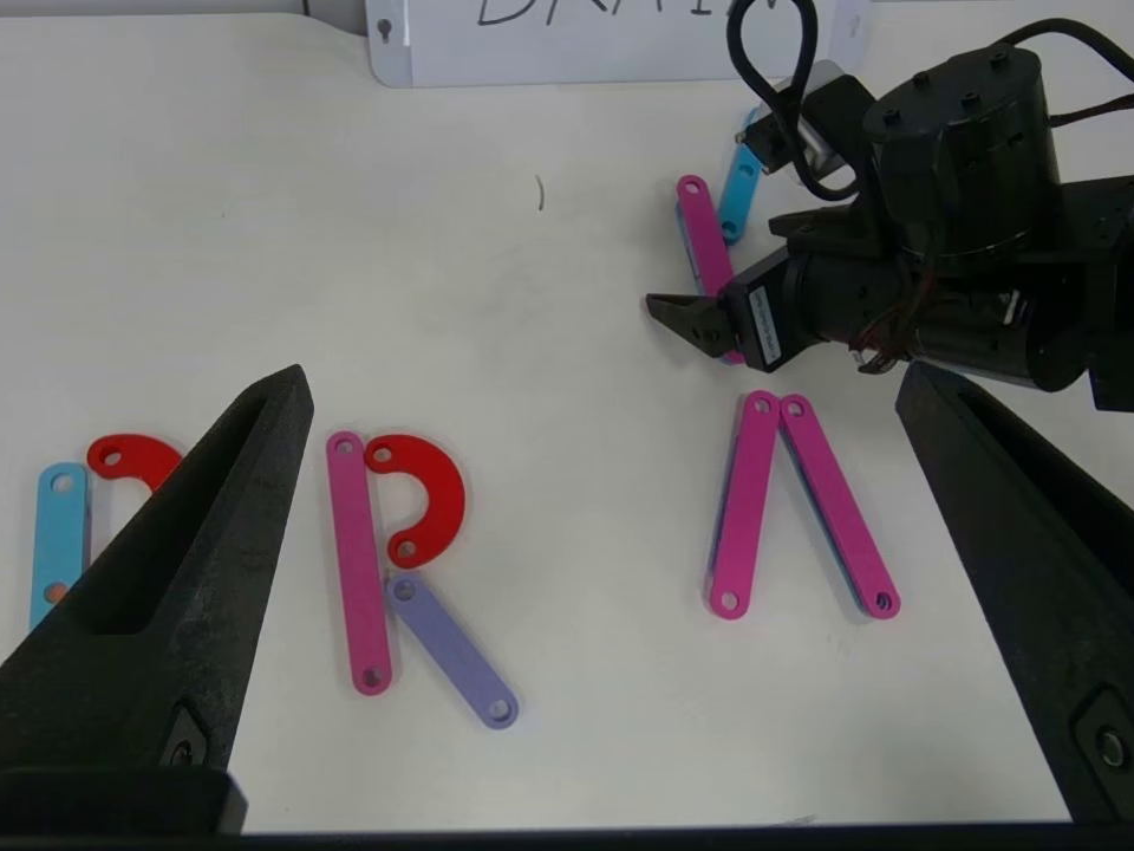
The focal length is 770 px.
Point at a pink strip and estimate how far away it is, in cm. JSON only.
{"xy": [369, 654], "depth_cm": 35.1}
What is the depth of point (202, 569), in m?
0.082
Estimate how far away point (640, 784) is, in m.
0.354
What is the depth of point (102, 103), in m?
0.464
